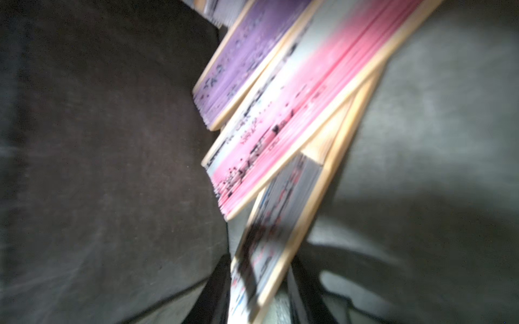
What move in the plane perpendicular to the gripper's axis makes the tool tip face the grey-patterned folding fan at x=277, y=232 head-on in cm? 0.9cm right; 2.0cm up
Which is nearer the fingertip pads, the purple fan at x=241, y=64 or the pink fan at x=280, y=126? the pink fan
